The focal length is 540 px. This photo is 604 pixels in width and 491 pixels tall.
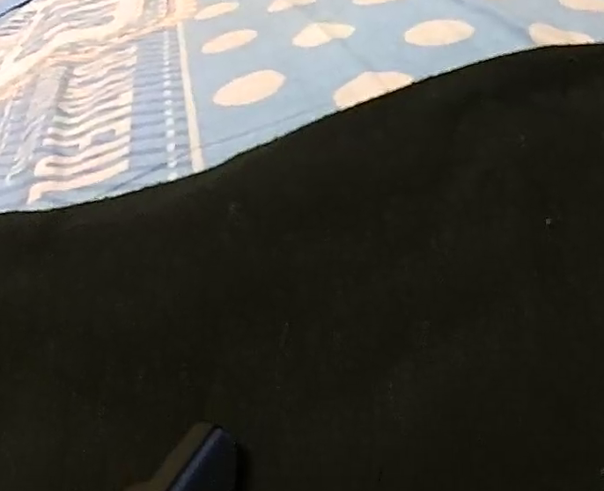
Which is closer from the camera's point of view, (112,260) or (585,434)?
(585,434)

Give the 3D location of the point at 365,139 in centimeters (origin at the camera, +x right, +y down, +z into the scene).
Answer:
(1.8, -3.2, 15.7)

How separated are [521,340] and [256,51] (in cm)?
20.9

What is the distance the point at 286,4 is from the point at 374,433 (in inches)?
10.99

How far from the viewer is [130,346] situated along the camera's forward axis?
12.6 centimetres

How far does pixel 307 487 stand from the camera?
0.101m

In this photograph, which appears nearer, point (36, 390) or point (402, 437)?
point (402, 437)

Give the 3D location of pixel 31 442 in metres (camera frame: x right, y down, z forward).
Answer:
(-0.069, 0.045, 0.114)

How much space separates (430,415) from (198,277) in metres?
0.067

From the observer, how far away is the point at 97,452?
0.111m

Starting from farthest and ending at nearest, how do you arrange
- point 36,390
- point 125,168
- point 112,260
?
point 125,168, point 112,260, point 36,390

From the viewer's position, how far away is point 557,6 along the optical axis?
232 mm

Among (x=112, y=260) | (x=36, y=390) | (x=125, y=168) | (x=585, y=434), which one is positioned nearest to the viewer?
(x=585, y=434)

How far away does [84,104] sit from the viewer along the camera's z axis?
0.274 meters

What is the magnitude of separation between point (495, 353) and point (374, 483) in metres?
0.039

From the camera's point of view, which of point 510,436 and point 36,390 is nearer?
point 510,436

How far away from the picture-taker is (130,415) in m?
0.116

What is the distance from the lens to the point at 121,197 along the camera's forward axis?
167mm

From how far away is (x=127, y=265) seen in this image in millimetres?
142

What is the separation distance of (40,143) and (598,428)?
268mm

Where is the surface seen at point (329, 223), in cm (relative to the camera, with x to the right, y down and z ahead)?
(0.7, -0.6, 14.1)

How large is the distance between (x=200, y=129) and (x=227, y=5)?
0.560 ft

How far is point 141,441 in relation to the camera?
111 millimetres
